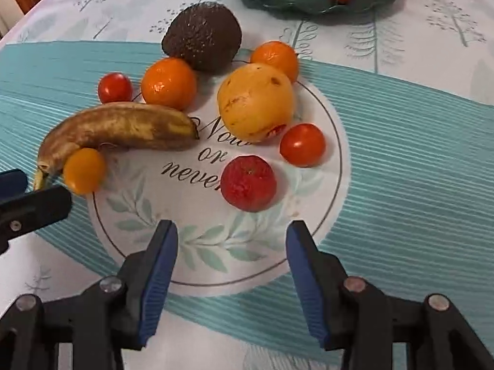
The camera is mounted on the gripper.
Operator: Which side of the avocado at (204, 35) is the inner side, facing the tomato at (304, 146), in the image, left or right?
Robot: right
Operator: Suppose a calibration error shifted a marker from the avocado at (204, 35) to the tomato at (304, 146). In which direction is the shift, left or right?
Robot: right
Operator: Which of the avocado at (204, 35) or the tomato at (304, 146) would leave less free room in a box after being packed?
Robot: the avocado
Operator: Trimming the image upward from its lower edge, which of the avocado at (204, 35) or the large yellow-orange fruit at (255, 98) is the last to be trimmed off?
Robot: the avocado
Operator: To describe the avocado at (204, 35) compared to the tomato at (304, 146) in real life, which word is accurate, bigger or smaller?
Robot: bigger
